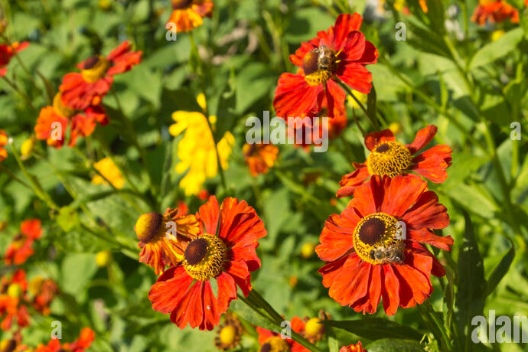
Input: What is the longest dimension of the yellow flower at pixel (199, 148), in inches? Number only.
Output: 2.2
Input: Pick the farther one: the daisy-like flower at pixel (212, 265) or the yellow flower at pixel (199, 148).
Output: yellow flower
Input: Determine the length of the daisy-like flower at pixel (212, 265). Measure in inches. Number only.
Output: 2.2
